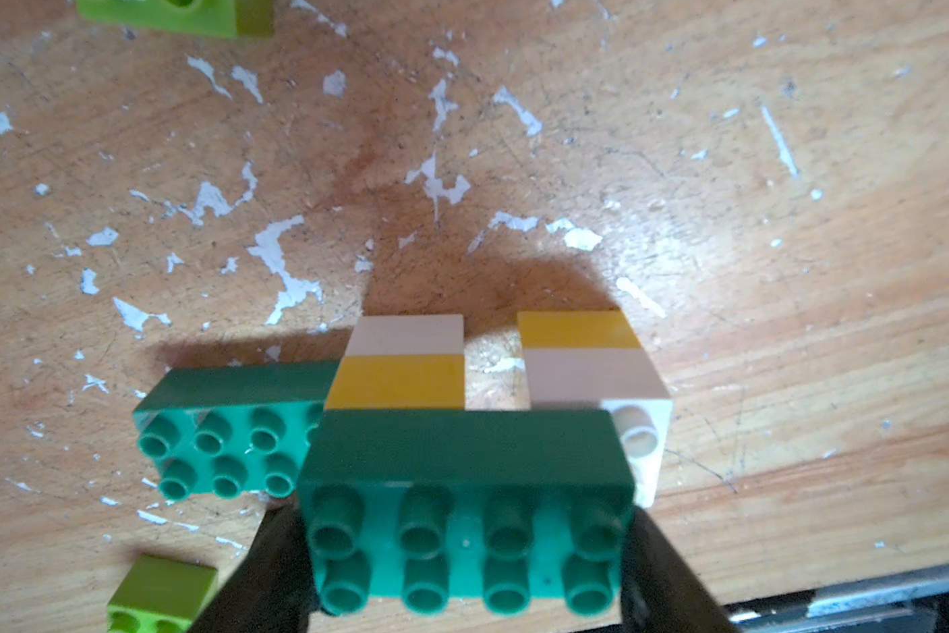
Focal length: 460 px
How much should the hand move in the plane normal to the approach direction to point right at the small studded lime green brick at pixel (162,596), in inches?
left 4.5 in, down 3.7 in
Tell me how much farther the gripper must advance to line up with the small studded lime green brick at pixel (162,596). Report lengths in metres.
0.041 m
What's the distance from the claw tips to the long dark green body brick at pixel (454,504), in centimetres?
1.6 cm
